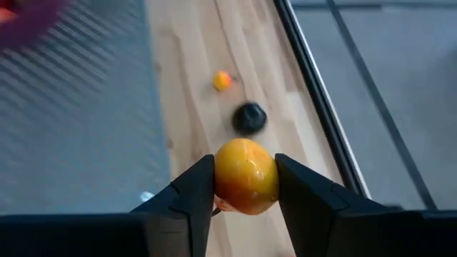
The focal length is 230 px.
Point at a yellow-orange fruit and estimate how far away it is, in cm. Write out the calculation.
Location: (245, 175)
Edge pixels: (247, 138), (247, 213)
Size in pixels = 213 - 138 = 75 px
Actual size ≈ 3.1 cm
Depth = focal length · actual size / size in pixels = 230 · 3.1 / 75 = 9.5 cm
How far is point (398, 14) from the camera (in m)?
1.986
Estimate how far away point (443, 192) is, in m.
1.448
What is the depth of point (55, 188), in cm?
20.2
